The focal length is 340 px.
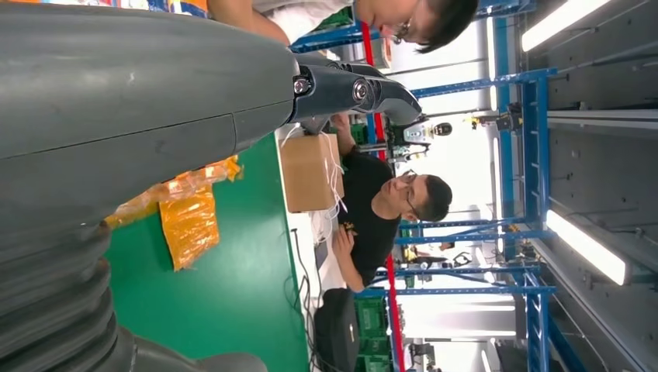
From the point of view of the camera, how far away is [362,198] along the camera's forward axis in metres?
1.459
